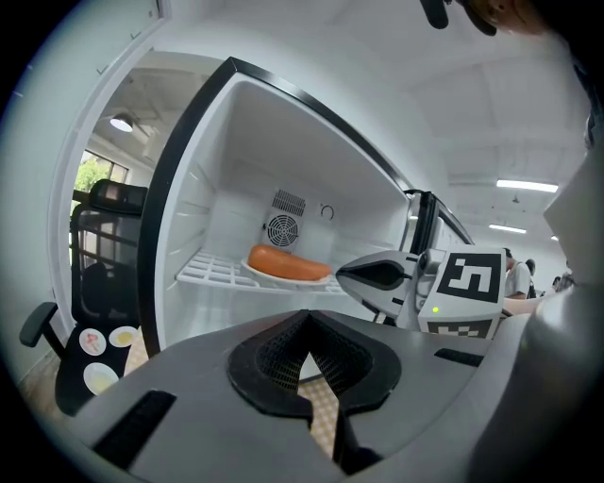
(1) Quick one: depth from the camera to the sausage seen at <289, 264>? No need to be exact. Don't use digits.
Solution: twenty-three centimetres
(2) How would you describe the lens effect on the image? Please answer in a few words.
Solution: Wide fisheye distortion with dark corners
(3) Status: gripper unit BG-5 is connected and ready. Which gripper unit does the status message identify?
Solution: The status message identifies gripper unit BG-5.
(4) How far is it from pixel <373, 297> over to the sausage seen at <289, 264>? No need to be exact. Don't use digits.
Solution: fourteen centimetres
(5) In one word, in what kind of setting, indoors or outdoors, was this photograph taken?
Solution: Indoors
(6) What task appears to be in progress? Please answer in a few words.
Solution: Handling food in a small refrigerator
